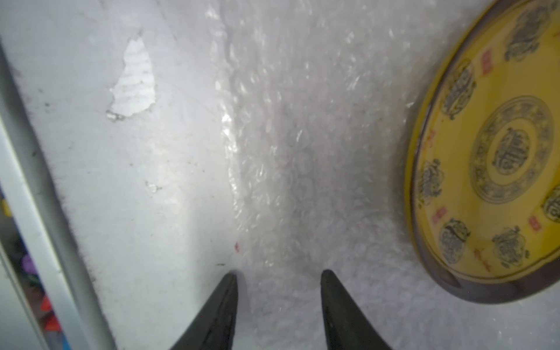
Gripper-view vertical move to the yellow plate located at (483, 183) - Up
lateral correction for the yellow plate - Right
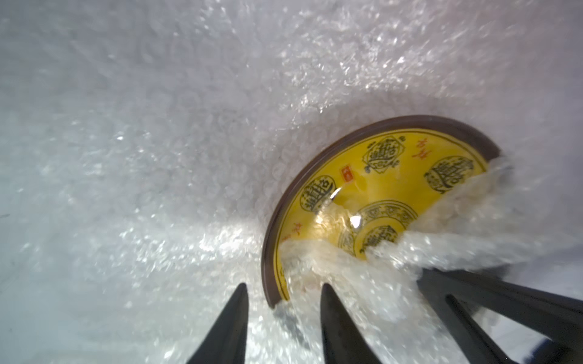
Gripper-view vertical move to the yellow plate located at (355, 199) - Up
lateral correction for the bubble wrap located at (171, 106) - Left
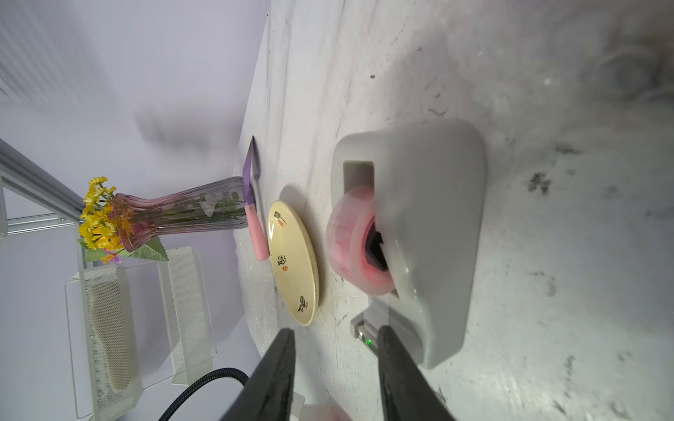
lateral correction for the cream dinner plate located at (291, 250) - Left
